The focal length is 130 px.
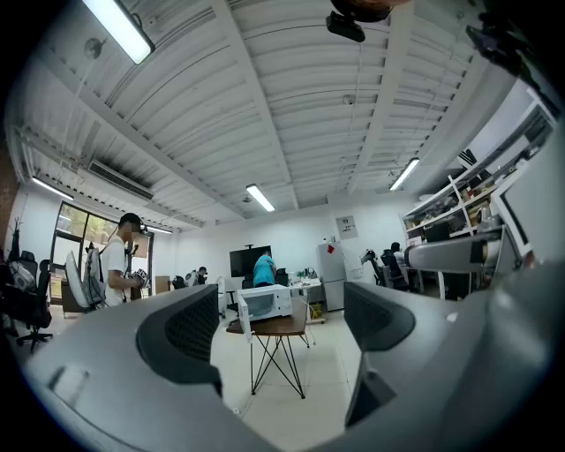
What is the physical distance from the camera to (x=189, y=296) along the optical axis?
5.5cm

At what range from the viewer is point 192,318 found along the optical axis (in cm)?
4.8

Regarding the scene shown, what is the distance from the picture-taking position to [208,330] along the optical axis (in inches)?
2.32

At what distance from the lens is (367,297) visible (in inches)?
2.22

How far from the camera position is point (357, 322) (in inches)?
2.46

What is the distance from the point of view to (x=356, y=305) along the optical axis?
66 millimetres

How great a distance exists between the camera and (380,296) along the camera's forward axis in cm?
5.1

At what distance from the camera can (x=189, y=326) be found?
0.045 m
